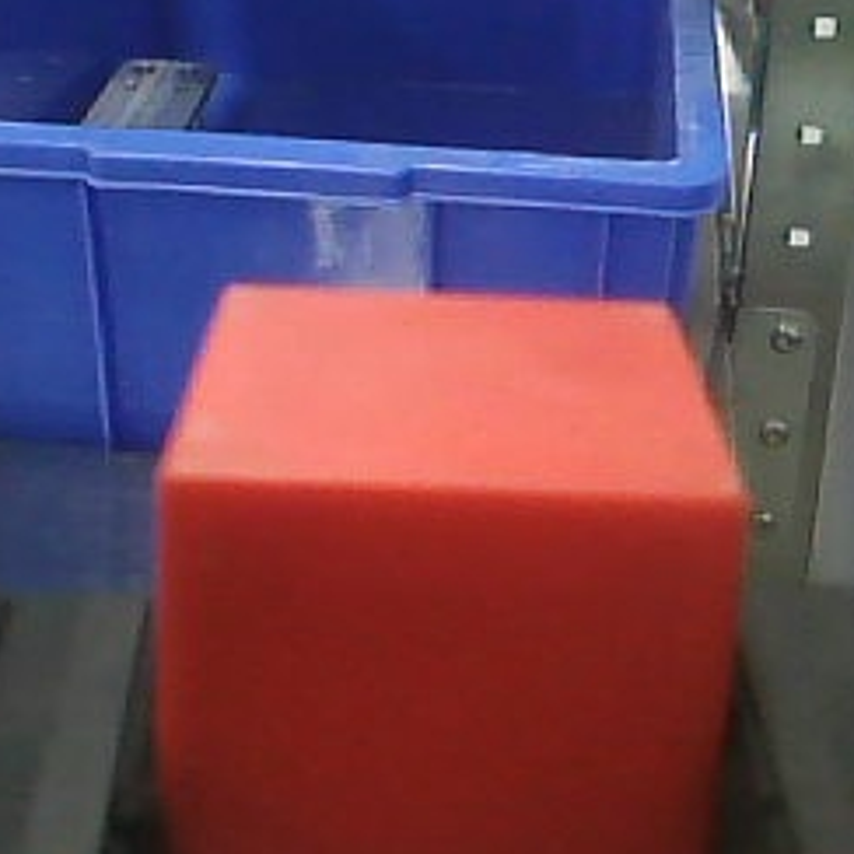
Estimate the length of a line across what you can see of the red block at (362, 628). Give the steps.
Actual size ~ 3.2 cm
Opposite edges: (160, 621), (734, 642)
Size in pixels = sqrt((734 - 160)**2 + (642 - 621)**2) = 574 px
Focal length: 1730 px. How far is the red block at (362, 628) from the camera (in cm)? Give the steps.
Distance = focal length * actual size / size in pixels = 1730 * 3.2 / 574 = 9.6 cm
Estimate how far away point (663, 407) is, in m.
0.10
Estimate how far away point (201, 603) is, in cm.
9.3
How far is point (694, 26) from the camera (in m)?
0.73
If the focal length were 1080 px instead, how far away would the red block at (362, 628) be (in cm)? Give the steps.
Distance = focal length * actual size / size in pixels = 1080 * 3.2 / 574 = 6.0 cm
